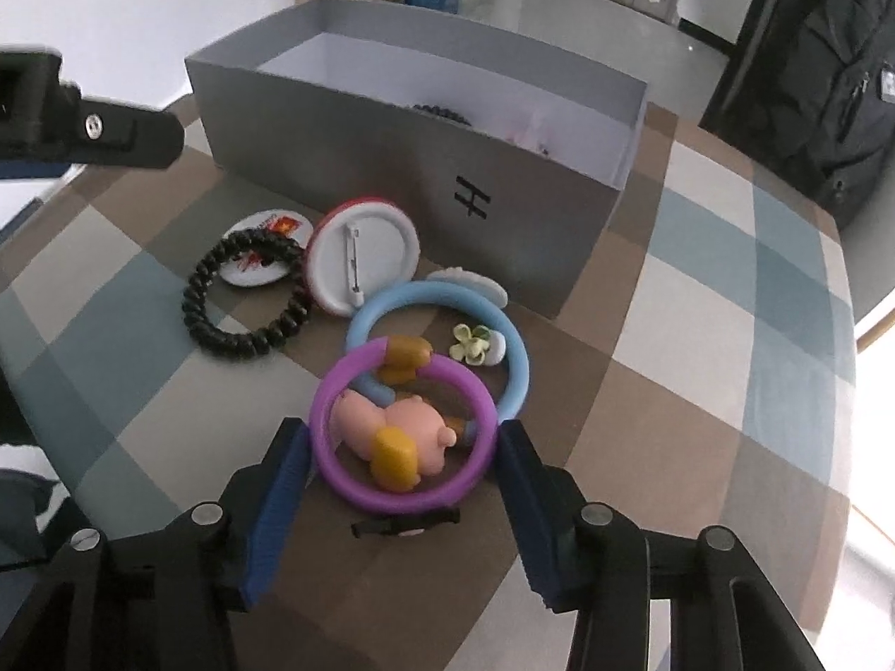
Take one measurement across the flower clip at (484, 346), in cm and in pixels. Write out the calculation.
Actual span ≈ 1.8 cm
Edge pixels: (452, 343), (504, 348)
Apparent span = √((504 − 452)² + (348 − 343)²) = 52 px
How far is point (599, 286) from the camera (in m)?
0.163
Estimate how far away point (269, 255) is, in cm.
15.7
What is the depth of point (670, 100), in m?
1.078
